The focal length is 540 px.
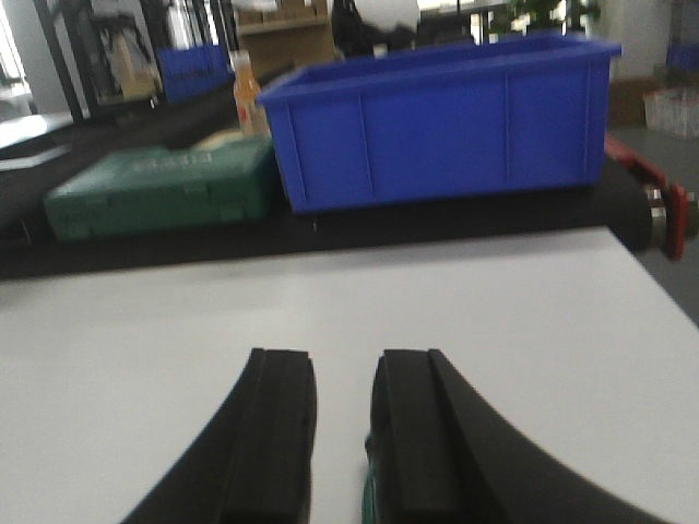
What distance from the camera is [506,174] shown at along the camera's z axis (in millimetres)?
751

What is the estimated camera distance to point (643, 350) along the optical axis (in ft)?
1.53

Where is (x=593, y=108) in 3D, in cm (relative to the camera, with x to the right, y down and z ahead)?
(31.8, -17.6, 70.3)

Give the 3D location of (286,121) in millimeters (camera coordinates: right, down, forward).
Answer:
(-85, -172, 756)

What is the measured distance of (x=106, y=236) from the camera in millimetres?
845

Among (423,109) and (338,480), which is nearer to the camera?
(338,480)

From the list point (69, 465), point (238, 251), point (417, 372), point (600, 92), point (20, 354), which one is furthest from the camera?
point (238, 251)

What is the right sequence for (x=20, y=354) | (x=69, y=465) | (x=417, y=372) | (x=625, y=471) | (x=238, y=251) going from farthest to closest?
(x=238, y=251), (x=20, y=354), (x=69, y=465), (x=625, y=471), (x=417, y=372)

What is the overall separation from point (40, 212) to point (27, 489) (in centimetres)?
56.2

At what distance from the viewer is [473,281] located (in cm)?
63.3

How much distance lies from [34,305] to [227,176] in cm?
31.6

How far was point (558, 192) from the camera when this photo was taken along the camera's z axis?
756 millimetres

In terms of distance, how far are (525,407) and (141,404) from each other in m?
0.34

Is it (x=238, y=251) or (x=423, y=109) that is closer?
(x=423, y=109)

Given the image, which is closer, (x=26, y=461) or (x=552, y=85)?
(x=26, y=461)

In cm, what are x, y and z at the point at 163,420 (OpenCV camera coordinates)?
(-16.2, 15.5, 48.0)

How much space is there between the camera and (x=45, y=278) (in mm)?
832

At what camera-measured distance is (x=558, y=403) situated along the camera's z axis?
0.43 m

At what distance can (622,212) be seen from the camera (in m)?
0.72

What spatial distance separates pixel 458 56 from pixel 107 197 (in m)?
0.66

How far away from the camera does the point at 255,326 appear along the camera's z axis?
609mm

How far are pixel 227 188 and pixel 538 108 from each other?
0.45 meters

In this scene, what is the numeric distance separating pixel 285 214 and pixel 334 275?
17.2cm
